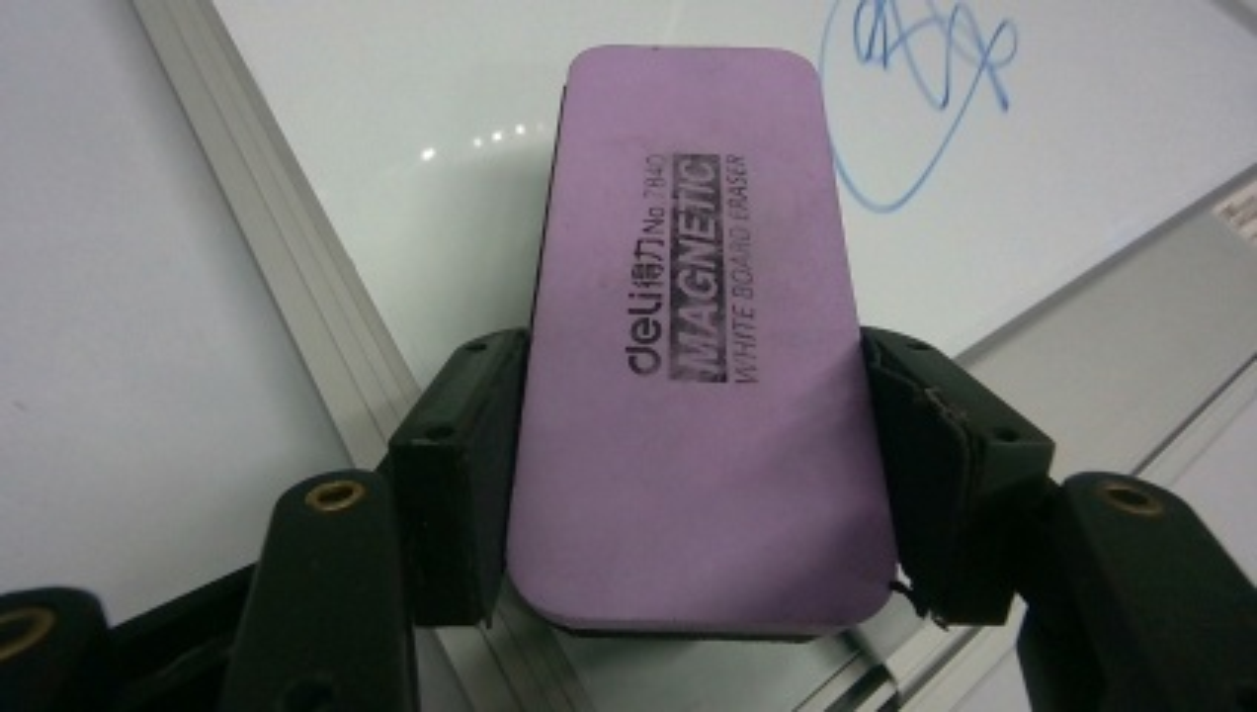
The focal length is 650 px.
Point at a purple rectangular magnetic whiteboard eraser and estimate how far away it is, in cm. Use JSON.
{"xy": [701, 511], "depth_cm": 8.2}
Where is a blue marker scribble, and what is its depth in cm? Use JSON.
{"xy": [962, 66], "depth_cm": 23.8}
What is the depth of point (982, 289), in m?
0.185
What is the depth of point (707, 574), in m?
0.079
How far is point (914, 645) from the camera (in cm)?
12.6
